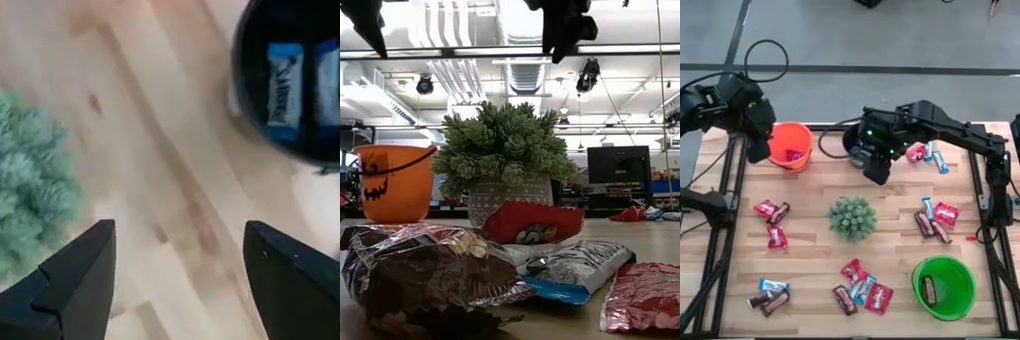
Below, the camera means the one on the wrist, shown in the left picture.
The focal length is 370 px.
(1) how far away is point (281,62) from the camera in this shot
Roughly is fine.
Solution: 0.36 m.
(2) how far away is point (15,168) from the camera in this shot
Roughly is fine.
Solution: 0.24 m.
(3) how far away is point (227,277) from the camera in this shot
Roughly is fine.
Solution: 0.38 m.
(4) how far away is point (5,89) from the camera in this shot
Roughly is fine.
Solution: 0.37 m.
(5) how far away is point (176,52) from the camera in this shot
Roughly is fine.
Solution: 0.37 m.
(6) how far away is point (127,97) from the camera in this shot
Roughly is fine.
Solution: 0.37 m.
